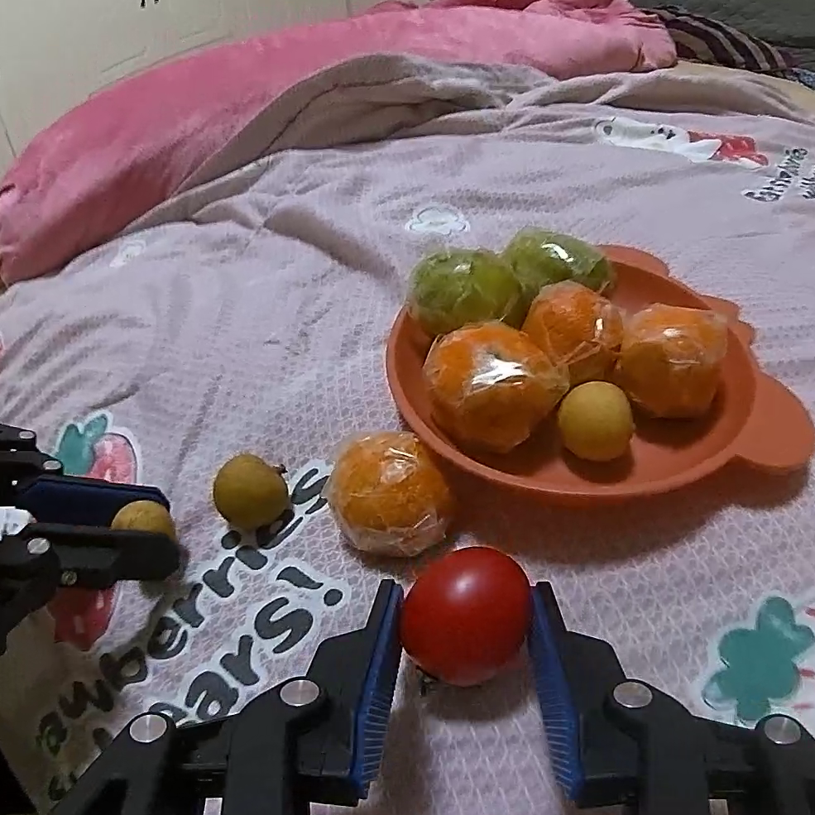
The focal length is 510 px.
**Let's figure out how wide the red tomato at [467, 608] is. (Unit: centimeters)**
A grasp on the red tomato at [467, 608] requires a jaw opening of about 2.7 cm.

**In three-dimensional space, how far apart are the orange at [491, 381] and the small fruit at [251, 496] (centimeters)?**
From the orange at [491, 381] to the small fruit at [251, 496] it is 8.6 cm.

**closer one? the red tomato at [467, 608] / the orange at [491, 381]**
The red tomato at [467, 608] and the orange at [491, 381] differ in depth, and the closer of them is the red tomato.

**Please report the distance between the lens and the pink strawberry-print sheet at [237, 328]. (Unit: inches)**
From where the picture was taken, the pink strawberry-print sheet at [237, 328] is about 8.8 in away.

